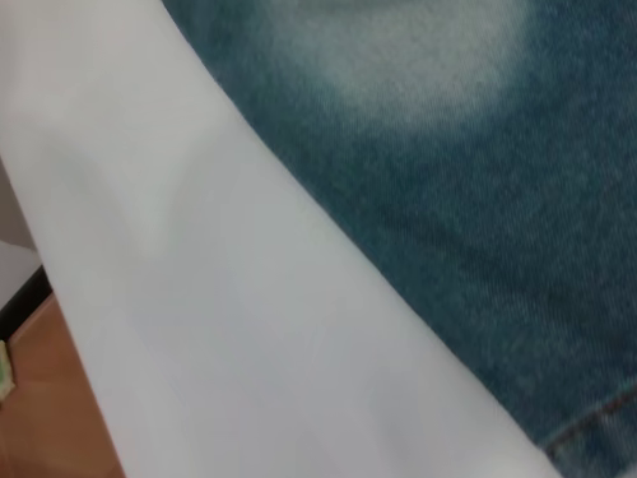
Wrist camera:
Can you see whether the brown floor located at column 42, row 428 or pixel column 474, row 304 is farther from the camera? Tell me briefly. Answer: Looks like the brown floor located at column 42, row 428.
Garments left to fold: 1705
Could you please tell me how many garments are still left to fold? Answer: 1705 garments
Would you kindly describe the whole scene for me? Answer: A piece of blue denim with a faded pale patch lies on a smooth white surface, seen from close up. Past the edge of that surface, at the lower left, there is a brown area with a dark strip beside it.
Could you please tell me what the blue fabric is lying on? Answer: The blue denim fabric is lying on a smooth white surface.
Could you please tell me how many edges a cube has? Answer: A cube has twelve edges.
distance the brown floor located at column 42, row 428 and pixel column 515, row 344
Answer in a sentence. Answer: I'd say 137.5 centimeters.
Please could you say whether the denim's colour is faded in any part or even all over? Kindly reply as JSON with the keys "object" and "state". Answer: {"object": "denim", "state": "faded in part"}
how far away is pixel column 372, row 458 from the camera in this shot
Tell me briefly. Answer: Depth: 24.1 centimeters.
